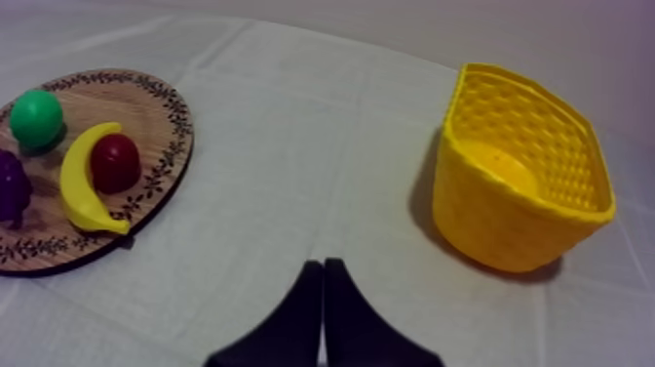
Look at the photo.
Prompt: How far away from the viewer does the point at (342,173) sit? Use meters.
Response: The point at (342,173) sits 0.380 m from the camera.

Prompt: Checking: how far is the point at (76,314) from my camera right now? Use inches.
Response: Seen from the camera, the point at (76,314) lies at a depth of 8.7 in.

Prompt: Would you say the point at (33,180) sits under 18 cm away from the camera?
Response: No.

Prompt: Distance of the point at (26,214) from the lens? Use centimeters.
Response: The point at (26,214) sits 26.2 cm from the camera.

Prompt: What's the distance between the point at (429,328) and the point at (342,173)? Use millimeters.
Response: The 3D distance between the point at (429,328) and the point at (342,173) comes to 175 mm.

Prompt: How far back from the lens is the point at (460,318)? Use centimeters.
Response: The camera is separated from the point at (460,318) by 28.9 cm.

